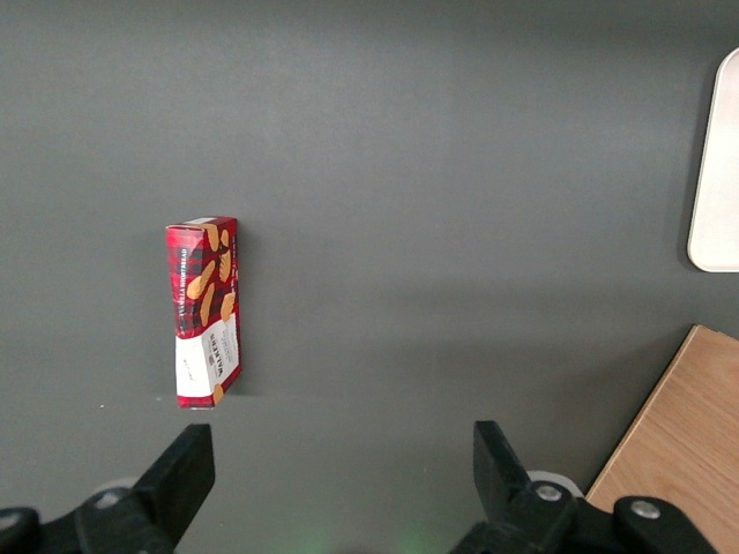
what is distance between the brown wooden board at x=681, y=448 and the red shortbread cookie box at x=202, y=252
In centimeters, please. 58.6
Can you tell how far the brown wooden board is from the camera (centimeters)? 52.3
